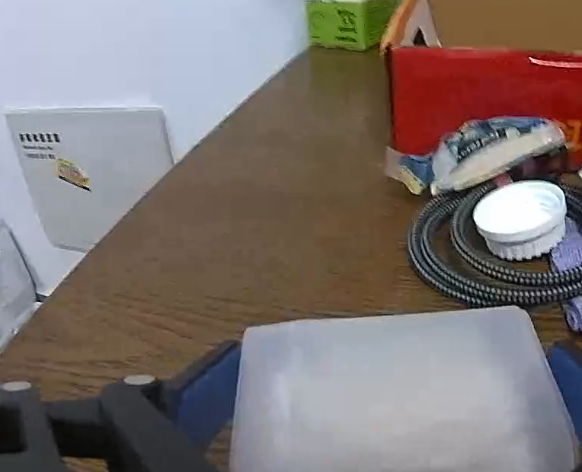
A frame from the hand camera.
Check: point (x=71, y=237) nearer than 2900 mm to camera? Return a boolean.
True
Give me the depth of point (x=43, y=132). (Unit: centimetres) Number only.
105.0
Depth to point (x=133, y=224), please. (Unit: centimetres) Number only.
30.7
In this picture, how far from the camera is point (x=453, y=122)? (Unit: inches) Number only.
11.2
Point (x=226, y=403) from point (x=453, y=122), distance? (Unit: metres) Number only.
0.210
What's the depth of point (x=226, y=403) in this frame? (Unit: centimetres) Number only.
12.8
